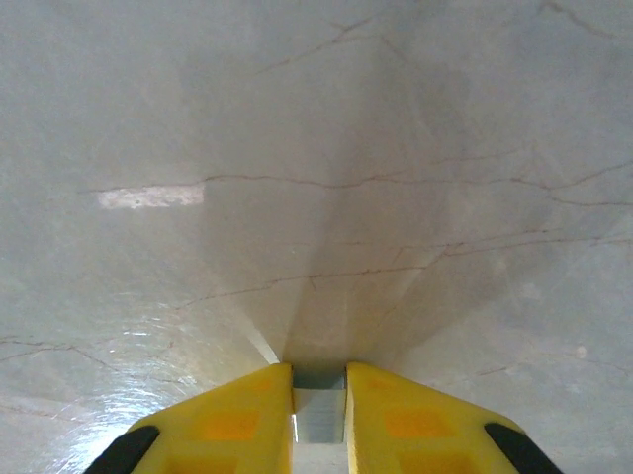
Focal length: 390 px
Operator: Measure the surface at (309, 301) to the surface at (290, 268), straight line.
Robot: 1.0 cm
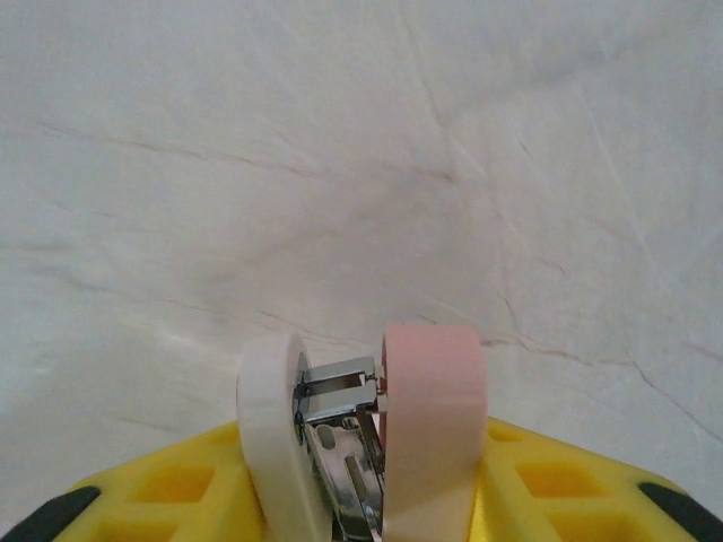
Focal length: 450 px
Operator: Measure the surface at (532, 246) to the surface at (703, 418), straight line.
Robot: 7.7 cm
